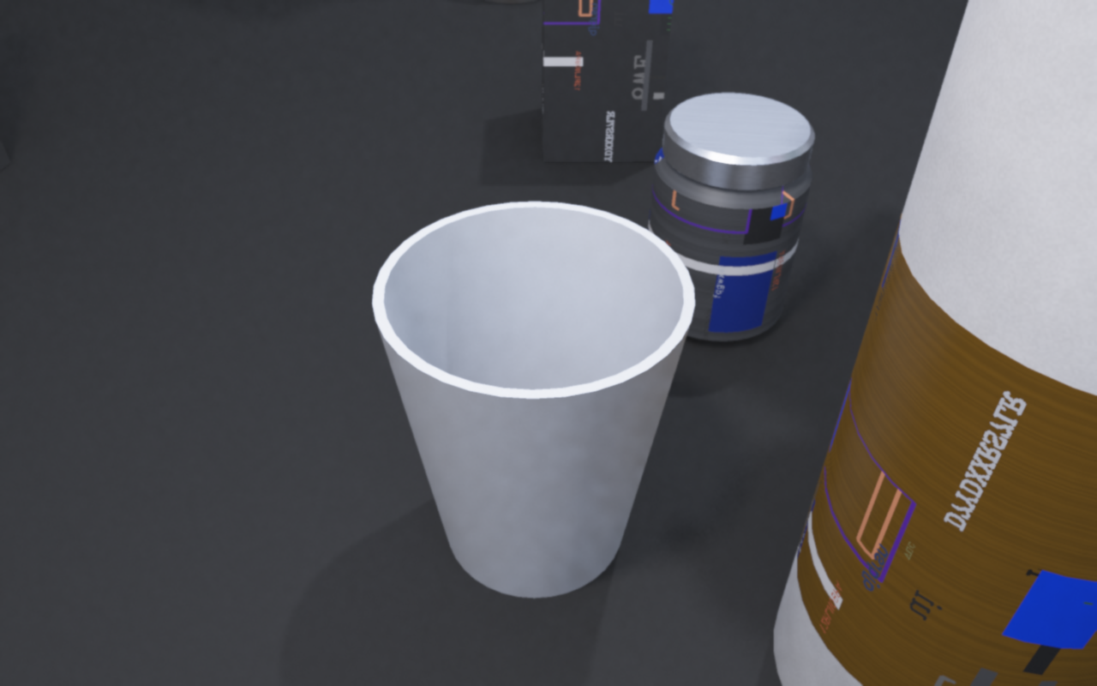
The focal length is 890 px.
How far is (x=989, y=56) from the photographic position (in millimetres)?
149

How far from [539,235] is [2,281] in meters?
0.297

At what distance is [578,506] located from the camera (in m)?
0.261

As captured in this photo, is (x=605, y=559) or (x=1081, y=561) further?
(x=605, y=559)

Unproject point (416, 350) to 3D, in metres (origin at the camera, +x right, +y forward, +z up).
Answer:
(-0.042, 0.281, -0.002)

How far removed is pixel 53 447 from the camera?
35.0 centimetres

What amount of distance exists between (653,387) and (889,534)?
0.069m

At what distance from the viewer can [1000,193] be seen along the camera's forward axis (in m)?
0.151

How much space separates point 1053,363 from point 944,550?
56 millimetres

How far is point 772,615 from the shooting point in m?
0.296

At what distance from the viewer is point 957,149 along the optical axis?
160 millimetres

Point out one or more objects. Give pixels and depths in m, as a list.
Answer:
- cup [534, 328]: 0.312 m

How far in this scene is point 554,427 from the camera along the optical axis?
9.03 inches

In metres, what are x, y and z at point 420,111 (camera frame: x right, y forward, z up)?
(-0.082, 0.572, 0.149)

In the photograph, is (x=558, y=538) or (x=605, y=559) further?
(x=605, y=559)

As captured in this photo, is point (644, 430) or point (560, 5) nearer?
point (644, 430)

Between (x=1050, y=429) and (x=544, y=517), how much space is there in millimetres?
141

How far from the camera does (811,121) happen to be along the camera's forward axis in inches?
22.28
